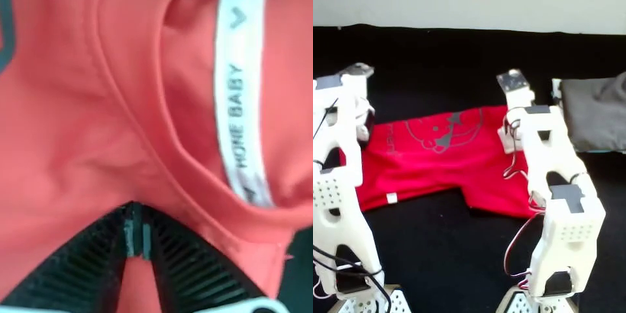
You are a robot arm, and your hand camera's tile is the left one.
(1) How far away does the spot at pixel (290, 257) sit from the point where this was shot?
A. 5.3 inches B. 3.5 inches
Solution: A
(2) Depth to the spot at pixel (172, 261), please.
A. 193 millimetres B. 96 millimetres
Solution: B
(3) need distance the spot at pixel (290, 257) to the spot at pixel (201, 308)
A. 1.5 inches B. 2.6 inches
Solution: B
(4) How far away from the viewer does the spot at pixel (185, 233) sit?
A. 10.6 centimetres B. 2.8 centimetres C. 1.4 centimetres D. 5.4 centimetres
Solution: A
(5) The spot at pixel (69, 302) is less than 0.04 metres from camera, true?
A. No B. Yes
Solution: A
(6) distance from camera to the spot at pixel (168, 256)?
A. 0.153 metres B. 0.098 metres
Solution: B
